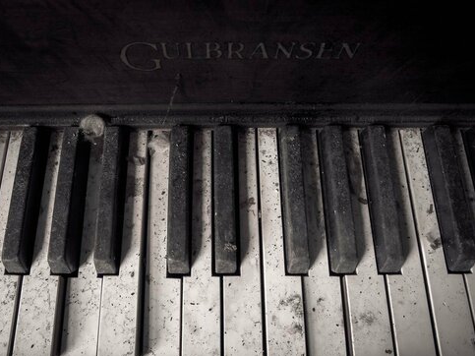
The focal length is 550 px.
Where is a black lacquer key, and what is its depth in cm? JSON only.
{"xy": [224, 201], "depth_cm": 33.1}
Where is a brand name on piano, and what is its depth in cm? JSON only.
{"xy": [230, 52], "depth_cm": 30.7}
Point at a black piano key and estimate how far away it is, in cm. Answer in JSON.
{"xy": [179, 201], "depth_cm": 33.1}
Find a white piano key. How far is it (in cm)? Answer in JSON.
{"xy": [275, 268], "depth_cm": 32.7}
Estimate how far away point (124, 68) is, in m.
0.32
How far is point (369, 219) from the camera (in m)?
0.34
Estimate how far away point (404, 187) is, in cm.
34.6
